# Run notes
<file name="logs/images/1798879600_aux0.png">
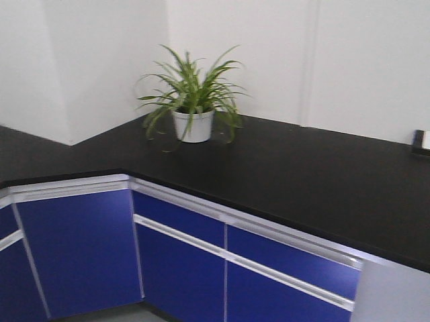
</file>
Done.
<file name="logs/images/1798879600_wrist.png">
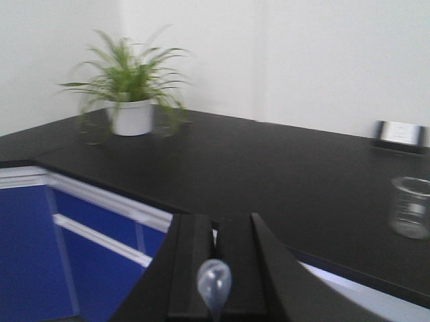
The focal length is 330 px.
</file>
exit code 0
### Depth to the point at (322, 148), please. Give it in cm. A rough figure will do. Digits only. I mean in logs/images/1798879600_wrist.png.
105

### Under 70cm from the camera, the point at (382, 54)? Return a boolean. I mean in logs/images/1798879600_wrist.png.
false

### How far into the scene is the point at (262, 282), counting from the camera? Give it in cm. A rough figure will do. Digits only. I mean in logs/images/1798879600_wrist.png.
8

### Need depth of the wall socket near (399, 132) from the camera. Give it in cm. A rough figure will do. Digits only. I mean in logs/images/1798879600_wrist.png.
105

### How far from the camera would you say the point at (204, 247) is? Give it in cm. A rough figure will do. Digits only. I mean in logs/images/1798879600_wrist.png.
10

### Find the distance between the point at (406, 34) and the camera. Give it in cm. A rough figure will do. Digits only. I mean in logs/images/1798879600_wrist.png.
99

